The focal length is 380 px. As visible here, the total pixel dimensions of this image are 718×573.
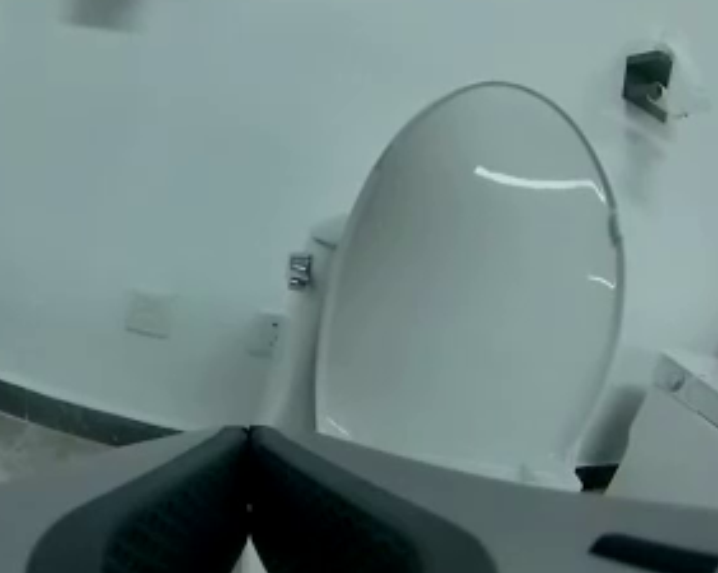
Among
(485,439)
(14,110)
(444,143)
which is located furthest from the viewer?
(14,110)

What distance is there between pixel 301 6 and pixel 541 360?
68.5cm

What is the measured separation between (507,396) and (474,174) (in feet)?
0.83

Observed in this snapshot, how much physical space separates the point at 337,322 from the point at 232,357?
44.9cm

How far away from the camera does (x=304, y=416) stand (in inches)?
16.03

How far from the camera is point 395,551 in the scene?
6.4 centimetres

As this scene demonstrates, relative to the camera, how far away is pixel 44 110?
20.97 inches

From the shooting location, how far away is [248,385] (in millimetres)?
788

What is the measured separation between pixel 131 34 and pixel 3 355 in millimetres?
782

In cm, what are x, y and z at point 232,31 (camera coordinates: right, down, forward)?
(-20.9, -46.5, 58.2)

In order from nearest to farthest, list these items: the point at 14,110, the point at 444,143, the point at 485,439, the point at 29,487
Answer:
the point at 29,487 → the point at 444,143 → the point at 485,439 → the point at 14,110

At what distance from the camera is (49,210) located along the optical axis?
0.59 m

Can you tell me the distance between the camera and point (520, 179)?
431 mm

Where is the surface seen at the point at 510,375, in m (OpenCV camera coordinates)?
(0.177, 0.104, 0.456)

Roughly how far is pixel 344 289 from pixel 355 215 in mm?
75

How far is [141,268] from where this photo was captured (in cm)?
66.8

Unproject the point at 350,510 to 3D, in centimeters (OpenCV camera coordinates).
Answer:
(0.0, 4.5, 7.5)

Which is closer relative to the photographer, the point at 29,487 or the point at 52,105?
the point at 29,487

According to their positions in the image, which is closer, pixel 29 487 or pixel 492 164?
pixel 29 487

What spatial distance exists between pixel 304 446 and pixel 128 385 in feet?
2.67

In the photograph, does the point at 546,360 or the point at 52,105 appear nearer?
the point at 546,360

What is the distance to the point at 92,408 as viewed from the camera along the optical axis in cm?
73.2

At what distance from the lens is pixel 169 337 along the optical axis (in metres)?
0.72
